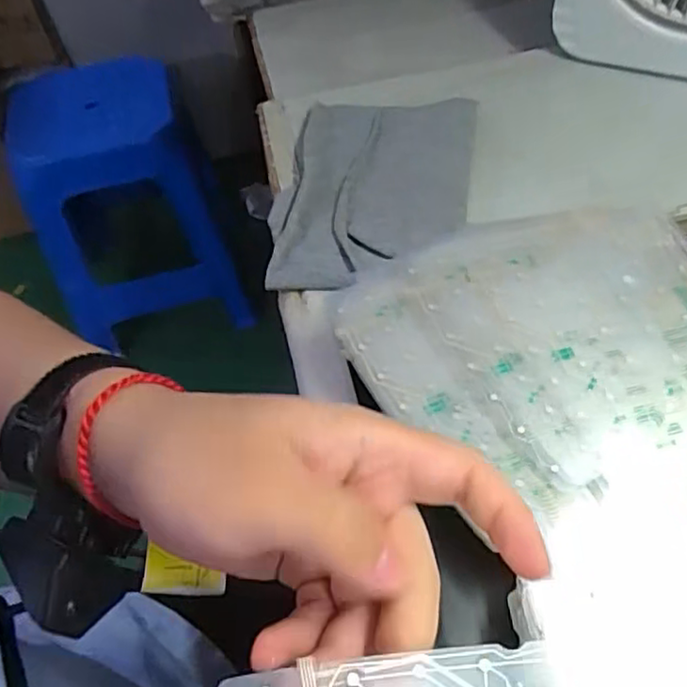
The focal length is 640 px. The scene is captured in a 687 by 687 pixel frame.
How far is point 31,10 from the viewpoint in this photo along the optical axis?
1320mm

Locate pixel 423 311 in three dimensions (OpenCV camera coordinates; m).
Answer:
(0.038, -0.015, 0.298)

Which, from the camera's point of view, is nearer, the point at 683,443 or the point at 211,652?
the point at 683,443

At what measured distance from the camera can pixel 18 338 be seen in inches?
12.79

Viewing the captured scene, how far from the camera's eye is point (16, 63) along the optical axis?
137.2 centimetres

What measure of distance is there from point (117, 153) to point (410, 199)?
2.721ft

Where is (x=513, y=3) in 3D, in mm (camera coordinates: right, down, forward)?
(155, -308, 576)

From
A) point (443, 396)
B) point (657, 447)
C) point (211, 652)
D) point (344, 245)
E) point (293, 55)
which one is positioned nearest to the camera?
point (657, 447)

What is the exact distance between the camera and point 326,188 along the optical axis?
1.344ft

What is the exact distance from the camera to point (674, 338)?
27.3 cm

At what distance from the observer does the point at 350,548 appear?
17.7 cm

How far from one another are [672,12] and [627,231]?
21.6 centimetres

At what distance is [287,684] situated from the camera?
16.4 cm

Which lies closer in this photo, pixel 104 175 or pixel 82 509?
pixel 82 509

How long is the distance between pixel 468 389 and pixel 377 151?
8.12 inches

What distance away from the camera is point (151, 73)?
44.32 inches

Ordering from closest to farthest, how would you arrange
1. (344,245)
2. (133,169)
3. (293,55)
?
(344,245), (293,55), (133,169)

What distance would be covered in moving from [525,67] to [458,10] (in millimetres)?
138

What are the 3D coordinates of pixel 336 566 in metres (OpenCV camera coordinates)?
(-0.002, 0.063, 0.180)

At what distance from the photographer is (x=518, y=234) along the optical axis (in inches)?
12.58

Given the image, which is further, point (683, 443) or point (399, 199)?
point (399, 199)

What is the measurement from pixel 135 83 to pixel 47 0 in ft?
1.669

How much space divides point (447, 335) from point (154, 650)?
30.4cm
